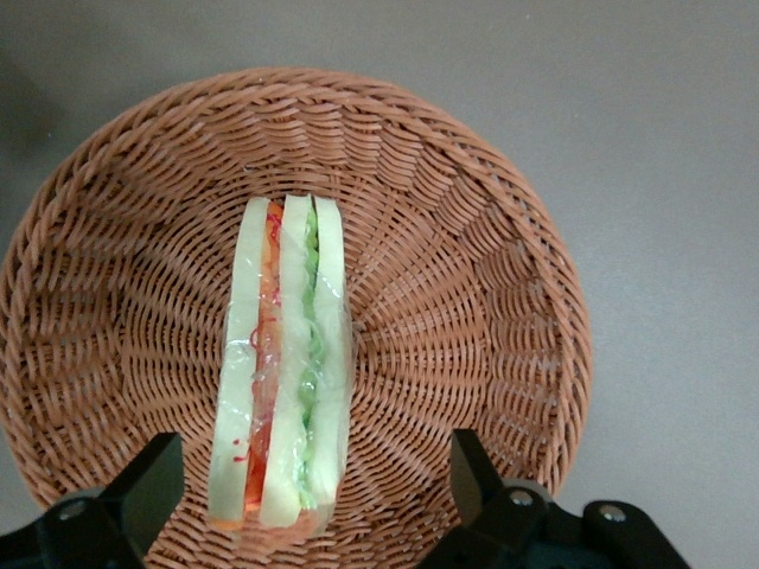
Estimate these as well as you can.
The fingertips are 116 mm off the work surface.
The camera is 271 mm above the work surface.
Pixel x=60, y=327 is 36 mm above the work surface.
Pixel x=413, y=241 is 16 mm above the work surface.
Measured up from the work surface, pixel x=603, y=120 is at 0 mm.
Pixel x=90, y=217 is 42 mm above the work surface.
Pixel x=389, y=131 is 50 mm above the work surface.
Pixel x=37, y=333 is 46 mm above the work surface.
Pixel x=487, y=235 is 38 mm above the work surface.
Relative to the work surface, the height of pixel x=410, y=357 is 17 mm.
